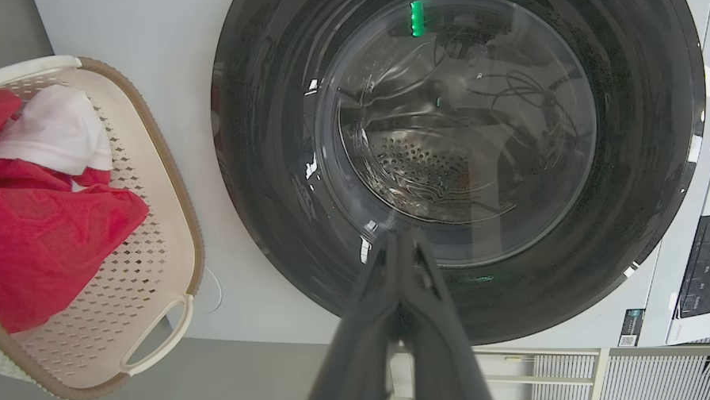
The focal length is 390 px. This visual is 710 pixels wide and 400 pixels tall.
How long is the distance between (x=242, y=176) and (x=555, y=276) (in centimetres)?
34.7

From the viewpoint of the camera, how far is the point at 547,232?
1.293ft

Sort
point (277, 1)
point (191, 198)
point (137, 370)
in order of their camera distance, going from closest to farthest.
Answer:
point (277, 1), point (137, 370), point (191, 198)

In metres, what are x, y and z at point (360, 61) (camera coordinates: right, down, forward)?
(0.006, -0.142, 0.389)

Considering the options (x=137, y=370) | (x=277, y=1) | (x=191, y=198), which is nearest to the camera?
(x=277, y=1)

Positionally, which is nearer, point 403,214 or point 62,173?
point 62,173

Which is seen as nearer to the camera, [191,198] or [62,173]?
[62,173]

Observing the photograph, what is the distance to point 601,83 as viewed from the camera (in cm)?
31.2

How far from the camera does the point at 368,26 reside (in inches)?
14.24

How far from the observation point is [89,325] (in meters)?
0.443

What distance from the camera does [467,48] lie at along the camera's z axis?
35.9 cm

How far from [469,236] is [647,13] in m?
0.276

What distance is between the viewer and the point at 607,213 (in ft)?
1.153

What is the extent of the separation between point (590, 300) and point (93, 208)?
1.552 ft

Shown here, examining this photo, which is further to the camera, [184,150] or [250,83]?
[184,150]

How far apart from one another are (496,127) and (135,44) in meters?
0.384

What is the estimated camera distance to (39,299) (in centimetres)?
34.2

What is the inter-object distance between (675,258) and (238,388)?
789 mm

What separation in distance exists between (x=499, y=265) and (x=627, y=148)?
18.0 cm

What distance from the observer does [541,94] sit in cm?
34.9

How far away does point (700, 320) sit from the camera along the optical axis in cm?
43.6

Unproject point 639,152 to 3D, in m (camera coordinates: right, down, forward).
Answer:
(0.256, -0.041, 0.313)

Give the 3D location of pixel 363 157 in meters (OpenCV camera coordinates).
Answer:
(0.010, -0.048, 0.442)
